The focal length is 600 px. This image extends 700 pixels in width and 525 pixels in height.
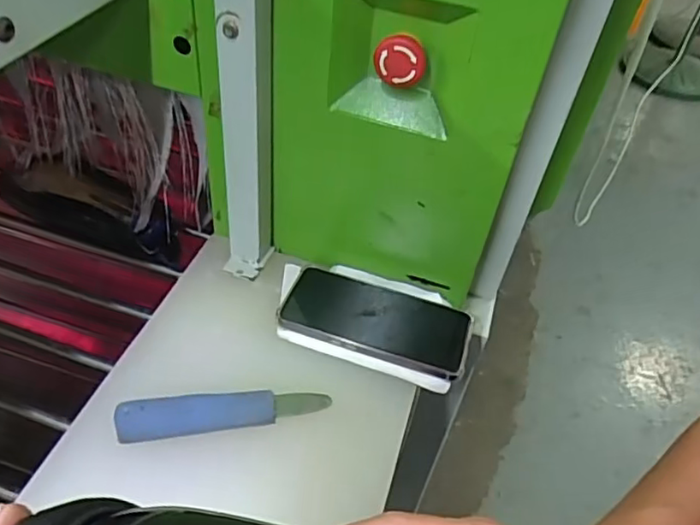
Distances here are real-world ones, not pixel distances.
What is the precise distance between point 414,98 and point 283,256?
0.210 meters

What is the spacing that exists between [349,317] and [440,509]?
27.39 inches

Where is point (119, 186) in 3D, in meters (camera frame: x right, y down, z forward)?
(-0.252, -0.083, 0.656)

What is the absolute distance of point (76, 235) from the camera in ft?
2.178

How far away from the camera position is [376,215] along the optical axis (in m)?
0.540

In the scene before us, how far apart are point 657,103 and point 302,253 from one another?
2153 mm

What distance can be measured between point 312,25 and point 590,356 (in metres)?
1.277

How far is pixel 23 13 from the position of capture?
340 millimetres

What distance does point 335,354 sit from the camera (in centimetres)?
51.0

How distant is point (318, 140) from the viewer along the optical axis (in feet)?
1.749

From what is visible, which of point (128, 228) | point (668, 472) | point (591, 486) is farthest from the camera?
point (591, 486)

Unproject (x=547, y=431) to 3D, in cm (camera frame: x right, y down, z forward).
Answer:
(43.5, 37.3, 132.5)

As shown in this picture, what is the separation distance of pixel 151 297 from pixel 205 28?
23.47 inches

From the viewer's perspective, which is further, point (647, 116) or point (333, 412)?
point (647, 116)

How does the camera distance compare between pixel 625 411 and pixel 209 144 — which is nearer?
pixel 209 144

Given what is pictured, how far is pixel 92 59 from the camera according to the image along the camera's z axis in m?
0.486

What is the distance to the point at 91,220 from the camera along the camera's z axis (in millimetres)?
645

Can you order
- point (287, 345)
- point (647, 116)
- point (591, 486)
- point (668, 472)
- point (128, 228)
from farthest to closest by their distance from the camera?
point (647, 116) > point (591, 486) > point (128, 228) > point (287, 345) > point (668, 472)

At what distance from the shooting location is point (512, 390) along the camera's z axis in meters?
1.373

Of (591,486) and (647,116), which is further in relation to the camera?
(647,116)

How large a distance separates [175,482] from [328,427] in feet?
0.391

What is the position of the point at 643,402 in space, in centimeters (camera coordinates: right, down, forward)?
(68.5, 32.7, 140.4)

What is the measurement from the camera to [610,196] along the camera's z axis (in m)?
1.769
